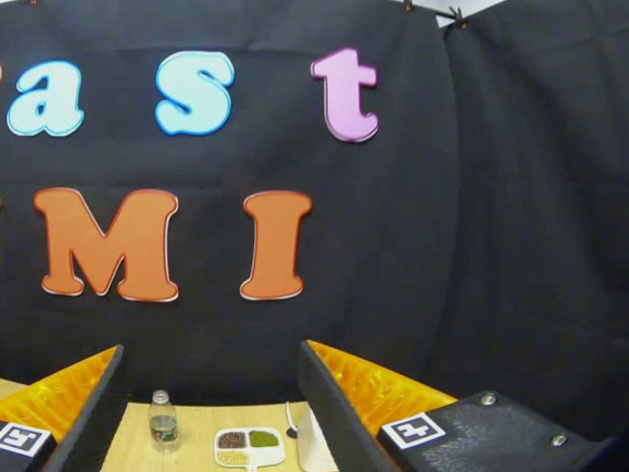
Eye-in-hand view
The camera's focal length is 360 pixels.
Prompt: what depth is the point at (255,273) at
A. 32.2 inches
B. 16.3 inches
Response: A

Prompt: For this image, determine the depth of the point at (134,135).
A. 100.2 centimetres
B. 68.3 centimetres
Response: B

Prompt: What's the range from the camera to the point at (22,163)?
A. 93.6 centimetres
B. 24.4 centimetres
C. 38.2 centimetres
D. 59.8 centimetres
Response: D

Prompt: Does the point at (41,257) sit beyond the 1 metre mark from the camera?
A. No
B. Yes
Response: A

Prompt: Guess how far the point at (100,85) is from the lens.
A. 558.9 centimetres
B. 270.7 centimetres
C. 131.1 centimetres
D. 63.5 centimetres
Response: D

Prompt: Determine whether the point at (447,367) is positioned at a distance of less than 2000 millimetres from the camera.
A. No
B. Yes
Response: B

